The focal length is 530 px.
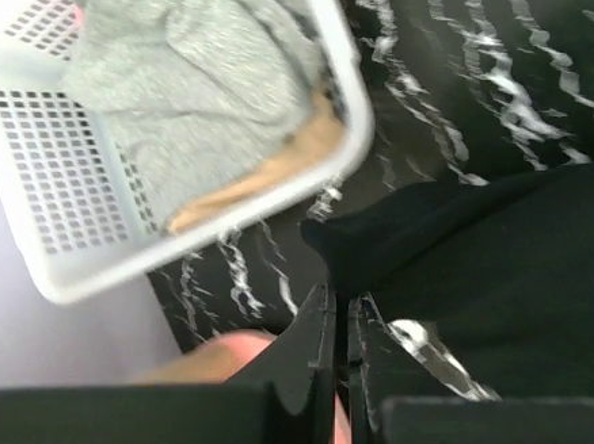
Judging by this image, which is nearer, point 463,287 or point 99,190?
point 463,287

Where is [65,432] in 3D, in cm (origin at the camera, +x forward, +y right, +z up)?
(3.3, -1.4, -1.3)

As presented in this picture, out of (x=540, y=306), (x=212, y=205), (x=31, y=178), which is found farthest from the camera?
(x=31, y=178)

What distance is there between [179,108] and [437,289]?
0.838 ft

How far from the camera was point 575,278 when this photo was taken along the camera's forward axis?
0.344 metres

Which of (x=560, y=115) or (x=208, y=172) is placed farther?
(x=208, y=172)

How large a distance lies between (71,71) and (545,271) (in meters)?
0.432

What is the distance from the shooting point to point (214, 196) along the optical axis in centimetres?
43.5

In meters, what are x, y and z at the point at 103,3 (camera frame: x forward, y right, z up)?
(0.407, -0.142, 0.162)

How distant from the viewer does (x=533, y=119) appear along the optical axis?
0.365 m

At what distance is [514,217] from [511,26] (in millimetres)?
139

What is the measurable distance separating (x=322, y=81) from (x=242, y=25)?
72 millimetres

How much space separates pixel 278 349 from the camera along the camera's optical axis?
0.096 metres

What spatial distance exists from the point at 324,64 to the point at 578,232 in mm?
216

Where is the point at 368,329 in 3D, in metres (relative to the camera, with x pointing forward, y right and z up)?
(0.106, 0.015, -0.022)

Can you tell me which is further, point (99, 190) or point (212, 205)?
point (99, 190)

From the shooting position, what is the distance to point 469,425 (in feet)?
0.103

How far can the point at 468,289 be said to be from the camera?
1.216 feet

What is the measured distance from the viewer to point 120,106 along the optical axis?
47.7 centimetres

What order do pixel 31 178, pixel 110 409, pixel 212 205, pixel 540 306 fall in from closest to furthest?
pixel 110 409
pixel 540 306
pixel 212 205
pixel 31 178

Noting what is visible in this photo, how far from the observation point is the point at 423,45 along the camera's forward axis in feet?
1.320

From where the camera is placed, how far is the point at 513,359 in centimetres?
37.1

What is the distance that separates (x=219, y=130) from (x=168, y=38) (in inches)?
3.07
